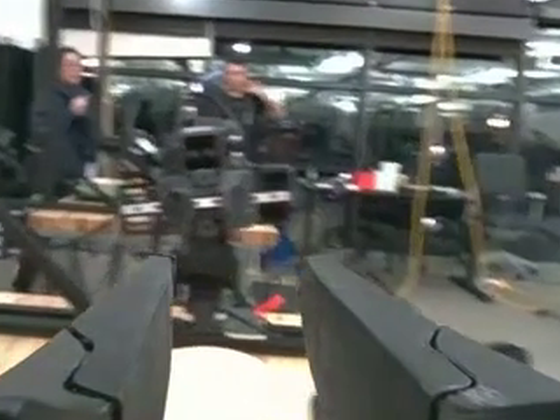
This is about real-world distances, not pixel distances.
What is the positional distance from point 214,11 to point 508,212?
2.92 meters

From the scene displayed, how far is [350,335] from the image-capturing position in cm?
8.3

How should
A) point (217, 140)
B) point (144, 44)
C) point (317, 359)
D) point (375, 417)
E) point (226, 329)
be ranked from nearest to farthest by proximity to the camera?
point (375, 417) < point (317, 359) < point (217, 140) < point (226, 329) < point (144, 44)

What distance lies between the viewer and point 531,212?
5032mm

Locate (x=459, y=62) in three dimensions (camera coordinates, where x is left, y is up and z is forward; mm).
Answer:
(-1443, 1216, 4868)

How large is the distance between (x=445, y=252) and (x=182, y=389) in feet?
15.77

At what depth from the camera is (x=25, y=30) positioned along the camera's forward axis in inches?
140.49

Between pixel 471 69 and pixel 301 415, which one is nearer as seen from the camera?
pixel 301 415

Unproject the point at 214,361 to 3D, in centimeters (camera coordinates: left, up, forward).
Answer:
(5.9, -13.2, 49.9)

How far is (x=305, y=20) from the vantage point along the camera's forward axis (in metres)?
4.61

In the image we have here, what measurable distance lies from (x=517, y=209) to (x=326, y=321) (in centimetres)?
527.3

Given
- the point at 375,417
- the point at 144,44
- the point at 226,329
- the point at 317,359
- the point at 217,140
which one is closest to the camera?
the point at 375,417

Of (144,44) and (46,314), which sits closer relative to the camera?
(46,314)

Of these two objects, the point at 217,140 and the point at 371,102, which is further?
the point at 371,102

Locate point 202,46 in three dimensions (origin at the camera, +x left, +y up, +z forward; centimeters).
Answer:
(63.7, 132.7, 452.9)

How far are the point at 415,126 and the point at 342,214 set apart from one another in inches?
36.95

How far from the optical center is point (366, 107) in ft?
15.86

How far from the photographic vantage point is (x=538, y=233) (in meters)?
5.07

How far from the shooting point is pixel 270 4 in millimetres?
4561

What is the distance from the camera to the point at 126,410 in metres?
0.06

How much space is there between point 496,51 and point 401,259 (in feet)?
6.12

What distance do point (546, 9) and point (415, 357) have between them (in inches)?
212.29

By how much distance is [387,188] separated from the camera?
4.82 m
